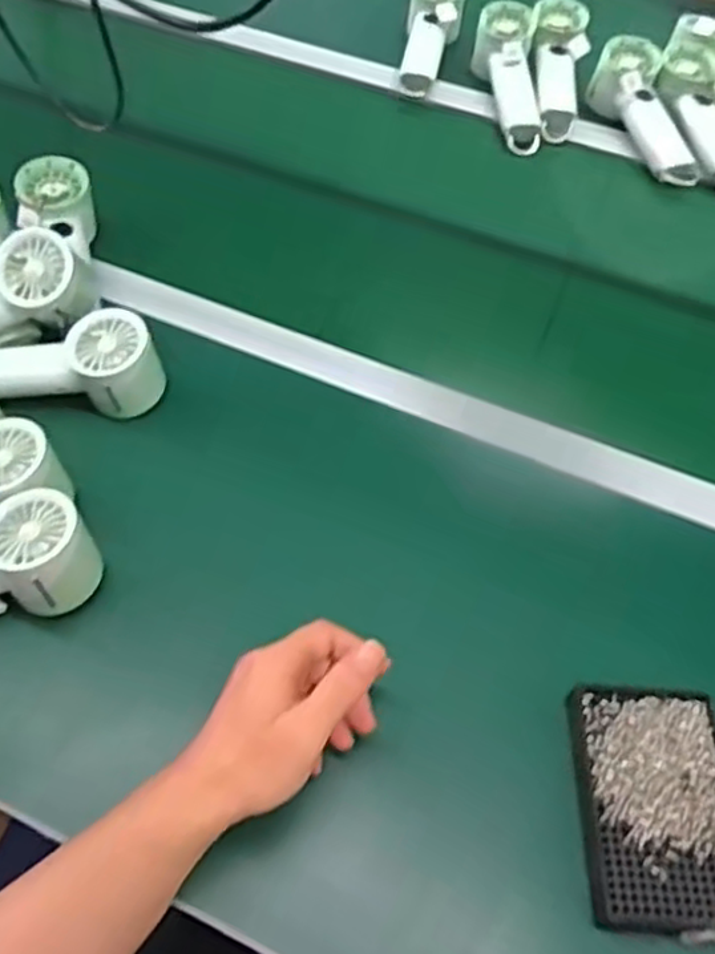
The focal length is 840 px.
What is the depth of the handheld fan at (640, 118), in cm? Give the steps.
Edges: (616, 35), (667, 184)
Real span ~ 17.3 cm
Span in pixels = sqrt((667 - 616)**2 + (184 - 35)**2) = 157 px
Distance from the camera = focal length * real span / span in pixels = 840 * 17.3 / 157 = 92.6 cm
